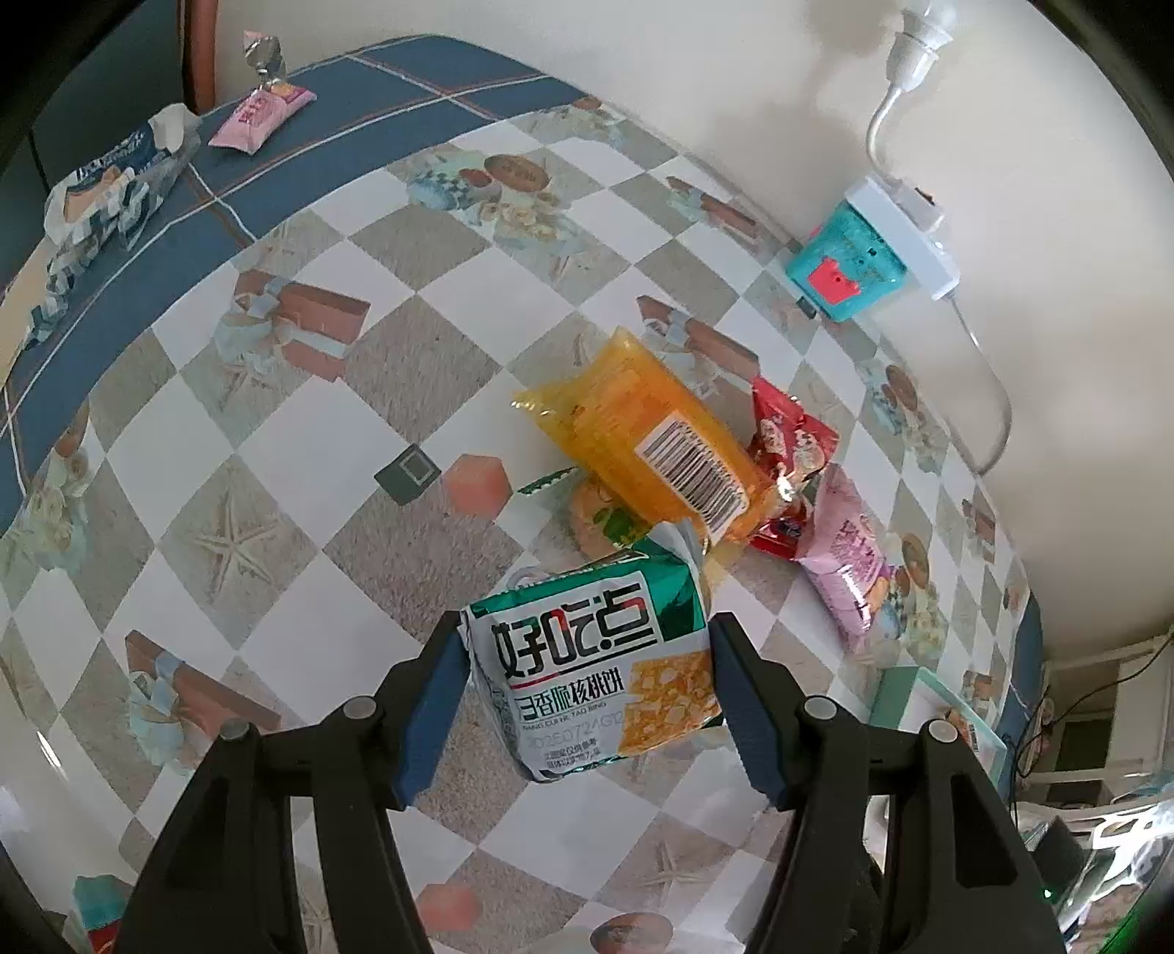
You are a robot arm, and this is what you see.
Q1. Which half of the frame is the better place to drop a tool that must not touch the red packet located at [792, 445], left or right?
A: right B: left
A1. B

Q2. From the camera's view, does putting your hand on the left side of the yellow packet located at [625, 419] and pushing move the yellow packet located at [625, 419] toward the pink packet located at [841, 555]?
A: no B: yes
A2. B

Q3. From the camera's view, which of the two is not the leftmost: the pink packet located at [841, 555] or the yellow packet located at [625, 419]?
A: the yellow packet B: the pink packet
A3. B

